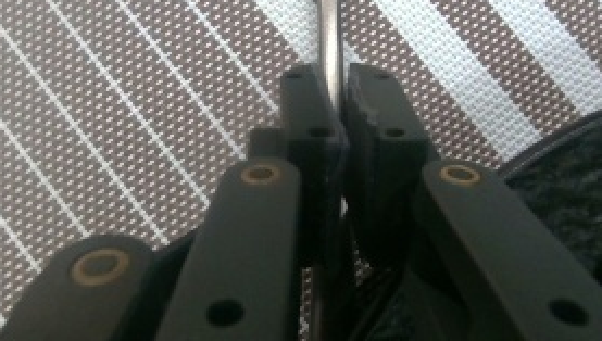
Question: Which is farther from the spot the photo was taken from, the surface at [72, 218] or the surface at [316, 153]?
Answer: surface at [72, 218]

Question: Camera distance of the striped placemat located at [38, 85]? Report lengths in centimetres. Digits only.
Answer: 10.4

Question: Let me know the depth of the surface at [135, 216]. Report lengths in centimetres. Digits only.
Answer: 10.4

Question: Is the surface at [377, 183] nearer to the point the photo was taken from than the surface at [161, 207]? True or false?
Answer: true

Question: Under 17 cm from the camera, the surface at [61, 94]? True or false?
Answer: true

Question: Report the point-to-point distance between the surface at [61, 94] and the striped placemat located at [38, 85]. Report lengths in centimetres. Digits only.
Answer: 0.6

